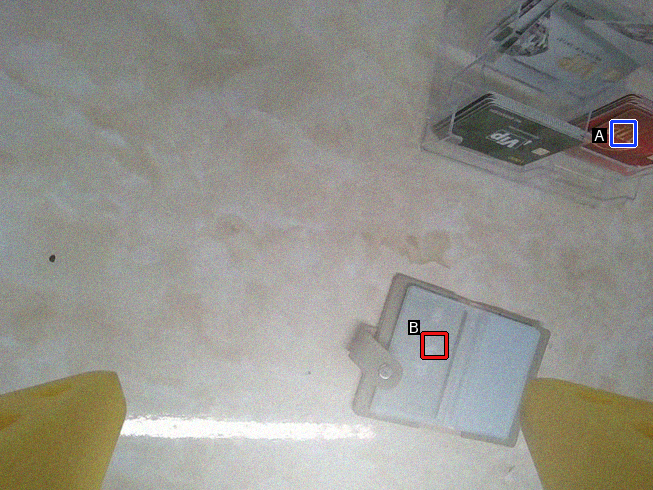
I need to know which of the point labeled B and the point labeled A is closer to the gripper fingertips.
the point labeled B

